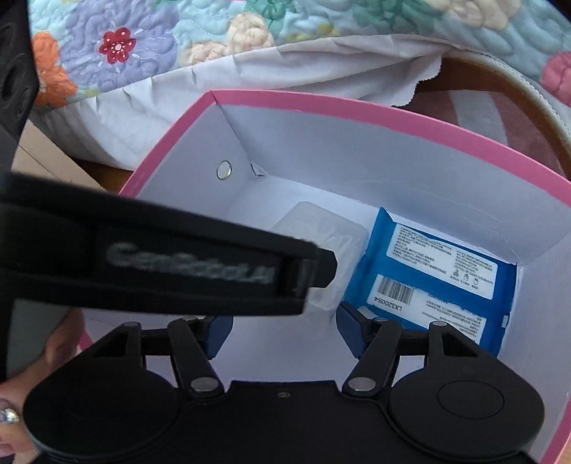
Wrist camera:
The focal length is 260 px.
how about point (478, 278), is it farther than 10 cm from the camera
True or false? true
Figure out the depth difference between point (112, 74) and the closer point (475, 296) Close to 6.4 cm.
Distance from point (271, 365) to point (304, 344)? 3.1 cm
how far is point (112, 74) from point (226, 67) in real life The distance is about 14.8 cm.
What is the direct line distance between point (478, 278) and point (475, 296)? Roughly 1.4 cm in a straight line.
